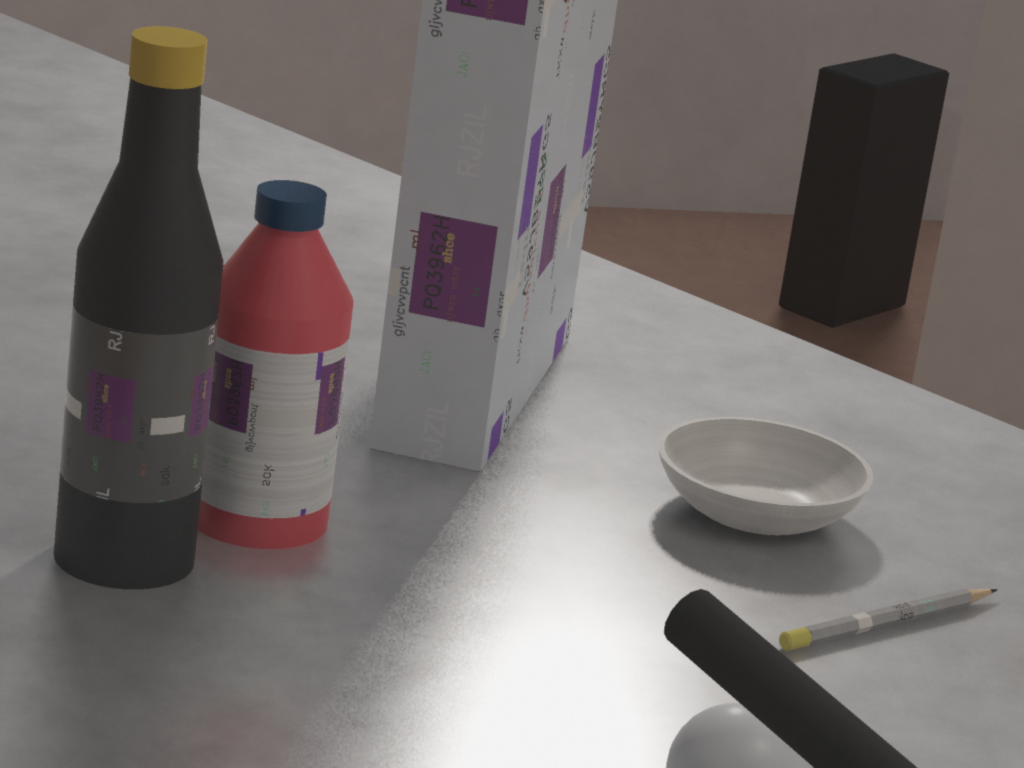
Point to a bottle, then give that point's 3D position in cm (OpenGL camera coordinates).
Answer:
(277, 378), at (-10.0, 0.2, -122.9)

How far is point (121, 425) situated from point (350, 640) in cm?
12.9

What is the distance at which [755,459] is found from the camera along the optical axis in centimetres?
139.6

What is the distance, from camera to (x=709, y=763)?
1.050m

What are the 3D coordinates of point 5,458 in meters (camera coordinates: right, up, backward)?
(-0.231, -0.034, -1.313)

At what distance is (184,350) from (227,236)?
46.7 centimetres

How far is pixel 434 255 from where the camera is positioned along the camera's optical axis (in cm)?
133.5

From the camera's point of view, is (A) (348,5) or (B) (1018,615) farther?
(A) (348,5)

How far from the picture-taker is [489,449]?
4.523 feet

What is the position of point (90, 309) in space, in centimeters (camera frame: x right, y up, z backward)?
(-17.1, 3.0, -116.8)

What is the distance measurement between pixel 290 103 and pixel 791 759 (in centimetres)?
349.3

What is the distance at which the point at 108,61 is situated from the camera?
1930 mm

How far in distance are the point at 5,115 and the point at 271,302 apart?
2.044 feet

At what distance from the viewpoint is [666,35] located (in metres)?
4.588

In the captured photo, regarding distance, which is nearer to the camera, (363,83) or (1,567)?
(1,567)

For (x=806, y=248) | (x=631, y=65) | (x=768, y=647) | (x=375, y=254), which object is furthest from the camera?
(x=631, y=65)

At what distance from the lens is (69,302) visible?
1.506m

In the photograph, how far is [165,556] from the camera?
120.7 centimetres
